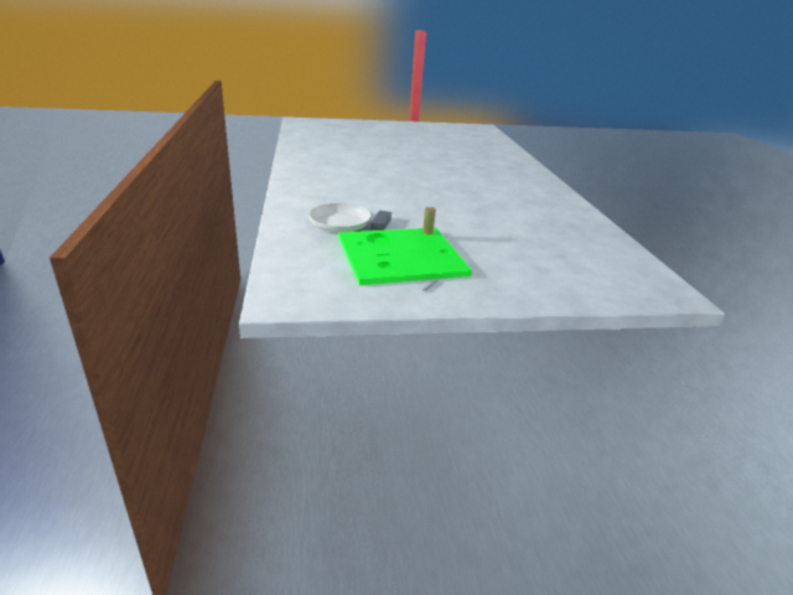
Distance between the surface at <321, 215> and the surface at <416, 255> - 29.4 cm
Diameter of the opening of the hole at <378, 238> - 5.5 cm
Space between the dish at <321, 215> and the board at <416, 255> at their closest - 1.0 cm
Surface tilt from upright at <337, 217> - 88°
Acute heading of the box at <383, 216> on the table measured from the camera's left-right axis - 77°
